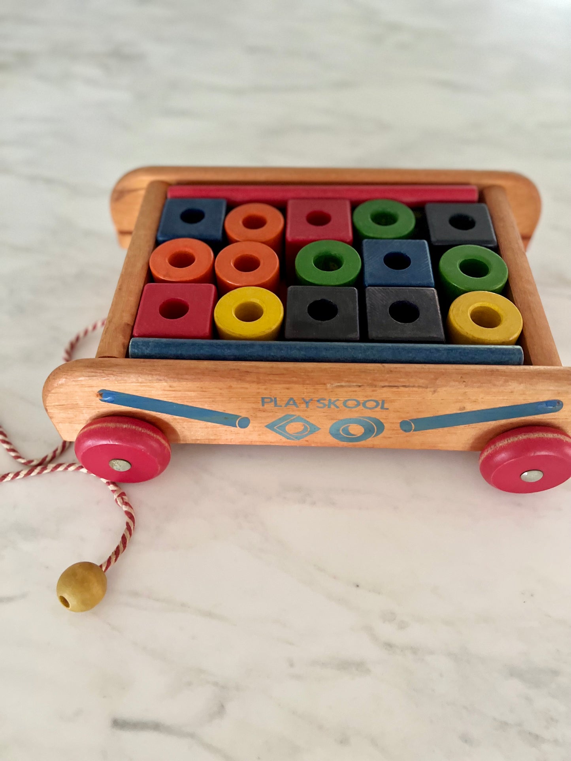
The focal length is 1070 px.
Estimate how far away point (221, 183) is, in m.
0.621
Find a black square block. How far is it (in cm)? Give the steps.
Position in the image: (404, 315)
Edge pixels: (367, 307), (441, 322)
Size in the image = sqrt((441 - 367)^2 + (322 - 307)^2) = 76 px
Actual size: about 3.8 cm
Distance from the camera = focal length * actual size / size in the image = 1070 * 3.8 / 76 = 53.5 cm
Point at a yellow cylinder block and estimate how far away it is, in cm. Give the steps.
Position in the image: (483, 320)
Edge pixels: (447, 317), (522, 322)
Size in the image = sqrt((522 - 447)^2 + (322 - 317)^2) = 75 px
Actual size: about 3.7 cm
Distance from the camera = focal length * actual size / size in the image = 1070 * 3.7 / 75 = 52.8 cm
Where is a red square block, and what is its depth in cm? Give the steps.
Position in the image: (176, 310)
Edge pixels: (134, 320), (215, 302)
Size in the image = sqrt((215 - 134)^2 + (320 - 302)^2) = 83 px
Actual size: about 4.2 cm
Distance from the camera = focal length * actual size / size in the image = 1070 * 4.2 / 83 = 54.1 cm
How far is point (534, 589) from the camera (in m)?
0.516
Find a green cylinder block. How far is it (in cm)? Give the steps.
Position in the image: (471, 271)
Edge pixels: (438, 271), (507, 271)
Size in the image = 507 - 438 = 69 px
Actual size: about 3.6 cm
Distance from the camera = focal length * actual size / size in the image = 1070 * 3.6 / 69 = 55.8 cm
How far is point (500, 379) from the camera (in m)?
0.504
